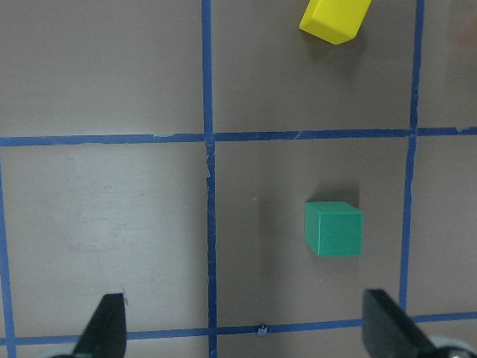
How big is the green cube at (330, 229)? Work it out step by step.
True size ≈ 6.3 cm
Edges: (305, 229), (362, 229)
Size in the image = 362 - 305 = 57 px
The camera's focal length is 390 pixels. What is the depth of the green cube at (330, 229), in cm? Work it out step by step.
Depth = focal length * true size / size in the image = 390 * 6.3 / 57 = 43.1 cm
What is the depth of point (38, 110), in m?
0.429
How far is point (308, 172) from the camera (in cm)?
46.0
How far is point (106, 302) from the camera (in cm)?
13.9
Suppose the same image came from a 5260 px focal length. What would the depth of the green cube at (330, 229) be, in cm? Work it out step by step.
Depth = focal length * true size / size in the image = 5260 * 6.3 / 57 = 581.4 cm
